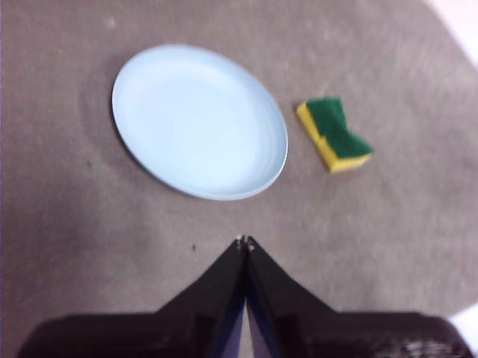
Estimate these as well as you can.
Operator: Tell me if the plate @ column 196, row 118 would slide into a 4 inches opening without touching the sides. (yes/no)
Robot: No
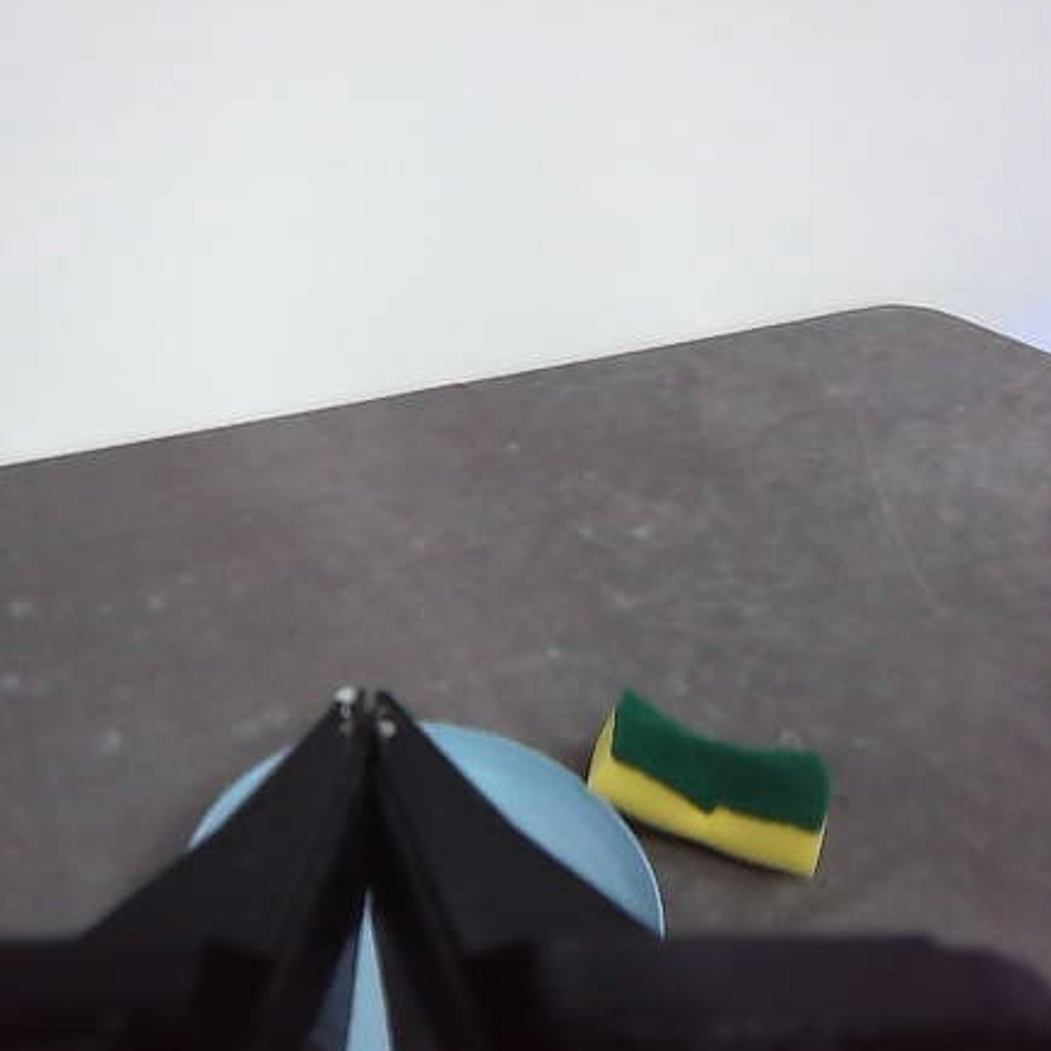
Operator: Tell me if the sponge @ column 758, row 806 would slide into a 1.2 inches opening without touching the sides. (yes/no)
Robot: No
